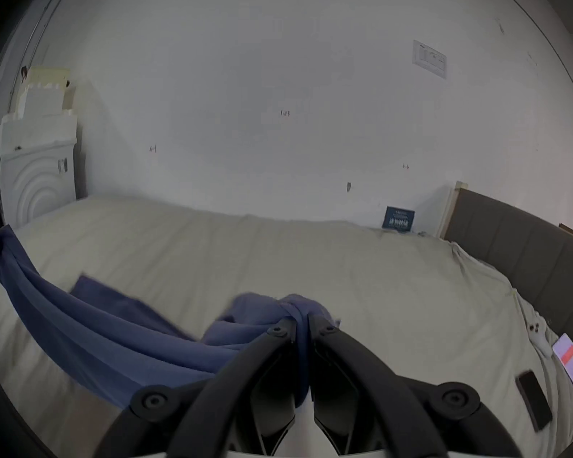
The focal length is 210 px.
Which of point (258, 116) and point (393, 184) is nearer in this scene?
point (258, 116)

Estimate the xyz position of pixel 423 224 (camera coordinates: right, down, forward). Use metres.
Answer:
(0.745, -0.025, 0.957)

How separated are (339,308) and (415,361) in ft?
0.600

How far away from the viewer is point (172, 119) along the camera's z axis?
795mm

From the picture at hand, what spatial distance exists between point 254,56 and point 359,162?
2.253 feet

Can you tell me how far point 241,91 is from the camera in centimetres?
75.6

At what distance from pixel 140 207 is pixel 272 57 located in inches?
34.47

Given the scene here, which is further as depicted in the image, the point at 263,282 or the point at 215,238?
the point at 215,238

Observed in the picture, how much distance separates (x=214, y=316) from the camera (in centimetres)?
33.0

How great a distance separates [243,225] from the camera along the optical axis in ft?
2.463

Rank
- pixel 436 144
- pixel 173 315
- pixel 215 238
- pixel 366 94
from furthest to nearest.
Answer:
1. pixel 436 144
2. pixel 366 94
3. pixel 215 238
4. pixel 173 315

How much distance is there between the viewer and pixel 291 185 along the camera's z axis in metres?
0.904

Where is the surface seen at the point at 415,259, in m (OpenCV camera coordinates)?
(0.442, 0.108, 0.609)

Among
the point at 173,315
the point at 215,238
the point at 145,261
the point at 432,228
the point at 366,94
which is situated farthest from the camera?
the point at 432,228

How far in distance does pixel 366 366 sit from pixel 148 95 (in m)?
1.230

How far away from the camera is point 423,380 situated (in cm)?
21.7

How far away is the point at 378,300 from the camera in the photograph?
1.347ft

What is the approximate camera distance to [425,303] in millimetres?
394

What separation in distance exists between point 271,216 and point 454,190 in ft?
3.193

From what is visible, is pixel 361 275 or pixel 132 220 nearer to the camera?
pixel 361 275

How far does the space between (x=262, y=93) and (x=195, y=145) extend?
378 millimetres

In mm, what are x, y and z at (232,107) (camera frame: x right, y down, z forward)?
(-245, -528, 782)

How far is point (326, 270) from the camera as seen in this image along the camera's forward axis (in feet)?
1.705
